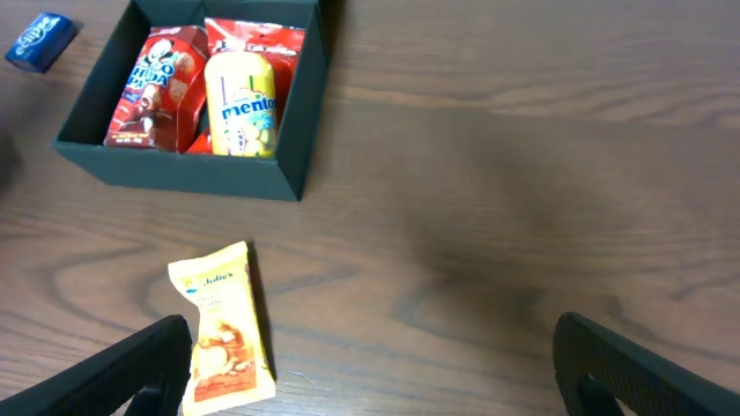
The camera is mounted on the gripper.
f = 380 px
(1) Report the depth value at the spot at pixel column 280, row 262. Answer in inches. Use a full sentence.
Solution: The distance between the camera and the spot at pixel column 280, row 262 comes out to 13.3 in.
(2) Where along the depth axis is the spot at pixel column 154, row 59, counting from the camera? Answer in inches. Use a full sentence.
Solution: The scene depth at the spot at pixel column 154, row 59 is 14.5 in.
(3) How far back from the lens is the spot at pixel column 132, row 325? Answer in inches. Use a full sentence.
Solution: The spot at pixel column 132, row 325 lies at roughly 12.7 in from the camera.
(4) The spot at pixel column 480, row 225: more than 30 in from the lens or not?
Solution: No
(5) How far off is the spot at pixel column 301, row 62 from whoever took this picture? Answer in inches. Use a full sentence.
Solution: Along the camera's viewing axis, the spot at pixel column 301, row 62 is 13.2 in out.
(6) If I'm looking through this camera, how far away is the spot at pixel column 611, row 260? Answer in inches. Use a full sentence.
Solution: The depth of the spot at pixel column 611, row 260 is 12.6 in.
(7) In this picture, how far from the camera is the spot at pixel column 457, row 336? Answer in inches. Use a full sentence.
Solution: Relative to the camera, the spot at pixel column 457, row 336 sits at a depth of 11.9 in.
